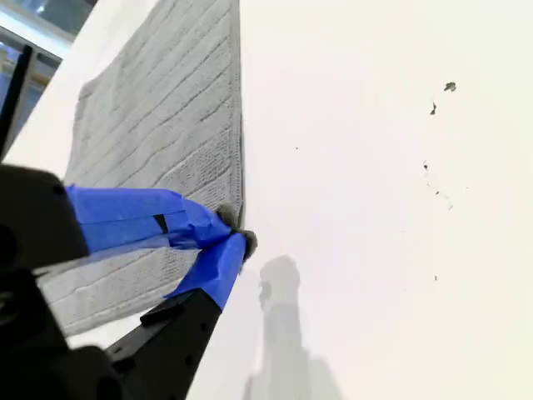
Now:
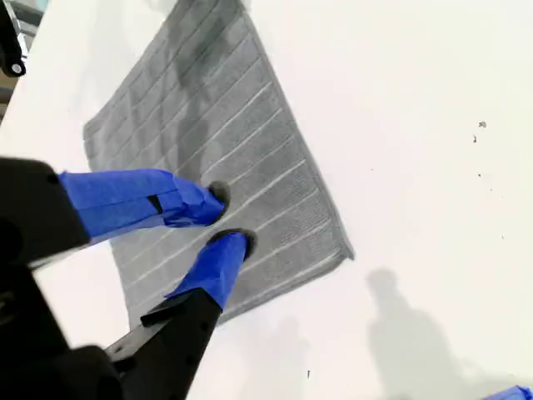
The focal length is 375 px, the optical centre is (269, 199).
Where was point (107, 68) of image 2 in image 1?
[115, 32]
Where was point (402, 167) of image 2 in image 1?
[329, 142]
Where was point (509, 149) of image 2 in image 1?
[478, 122]
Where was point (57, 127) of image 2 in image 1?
[66, 90]
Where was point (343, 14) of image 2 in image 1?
out of view
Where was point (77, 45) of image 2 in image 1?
[105, 12]
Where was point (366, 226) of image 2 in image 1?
[267, 220]
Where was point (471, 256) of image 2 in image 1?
[382, 289]
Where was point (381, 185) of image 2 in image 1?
[298, 165]
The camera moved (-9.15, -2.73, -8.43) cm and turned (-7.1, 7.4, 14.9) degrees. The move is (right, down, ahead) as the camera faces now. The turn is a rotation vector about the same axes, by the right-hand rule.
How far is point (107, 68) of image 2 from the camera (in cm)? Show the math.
Match in image 1: (115, 32)
Lens distortion: small
Without the rotation = (115, 32) rotated by (7.1, -7.4, -14.9) degrees = (-8, 18)
Shift in x = -8 - 107 = -115 px
Pixels from centre = -8 - 269 = -277 px
Depth = (focal length * move right - pixels from centre * move ahead) / shift = (375 * (-9.15) - (-277) * (-8.43)) / (-115) = (-3431.25 - 2335.11) / (-115) = -5766.36 / (-115) = 50.1 cm
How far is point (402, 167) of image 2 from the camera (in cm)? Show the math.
Match in image 1: (329, 142)
Lens distortion: small
Without the rotation = (329, 142) rotated by (7.1, -7.4, -14.9) degrees = (259, 87)
Shift in x = 259 - 402 = -143 px
Pixels from centre = 259 - 269 = -10 px
Depth = (focal length * move right - pixels from centre * move ahead) / shift = (375 * (-9.15) - (-10) * (-8.43)) / (-143) = (-3431.25 - 84.3) / (-143) = -3515.55 / (-143) = 24.6 cm
